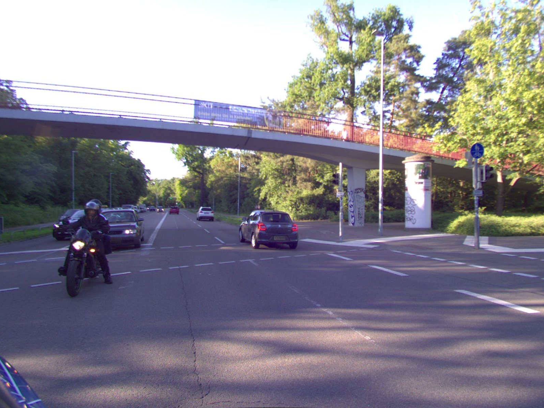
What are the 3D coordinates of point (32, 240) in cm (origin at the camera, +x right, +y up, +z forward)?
(-1154, -169, 1650)

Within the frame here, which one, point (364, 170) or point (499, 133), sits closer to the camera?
point (499, 133)

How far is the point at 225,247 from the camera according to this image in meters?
12.4

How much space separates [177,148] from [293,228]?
67091mm

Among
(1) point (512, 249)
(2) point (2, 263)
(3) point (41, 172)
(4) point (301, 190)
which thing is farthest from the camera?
(3) point (41, 172)

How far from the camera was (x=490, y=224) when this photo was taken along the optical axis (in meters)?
16.6

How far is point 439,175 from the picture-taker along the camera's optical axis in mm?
28786

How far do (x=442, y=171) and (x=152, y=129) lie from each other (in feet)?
67.2

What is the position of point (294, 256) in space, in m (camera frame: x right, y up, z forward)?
(0.69, -1.57, 10.33)

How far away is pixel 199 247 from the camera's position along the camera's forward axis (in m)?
12.3

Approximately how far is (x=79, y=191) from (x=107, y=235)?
169 ft

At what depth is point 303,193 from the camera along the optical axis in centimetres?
3197

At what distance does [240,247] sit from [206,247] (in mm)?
1300

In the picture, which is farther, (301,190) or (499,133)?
(301,190)

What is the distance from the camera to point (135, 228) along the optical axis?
11950 millimetres

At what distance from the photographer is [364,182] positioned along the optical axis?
22.7 metres

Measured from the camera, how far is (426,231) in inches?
704

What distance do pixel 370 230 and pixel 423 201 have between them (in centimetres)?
325

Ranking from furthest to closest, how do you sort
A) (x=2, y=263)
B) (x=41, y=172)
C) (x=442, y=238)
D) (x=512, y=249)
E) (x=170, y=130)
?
(x=41, y=172) > (x=170, y=130) > (x=442, y=238) > (x=512, y=249) > (x=2, y=263)

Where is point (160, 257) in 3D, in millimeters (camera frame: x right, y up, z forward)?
(-3145, -1483, 9645)

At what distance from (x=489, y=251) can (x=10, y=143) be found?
29568 mm

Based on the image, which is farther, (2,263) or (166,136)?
(166,136)

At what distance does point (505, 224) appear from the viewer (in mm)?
16388
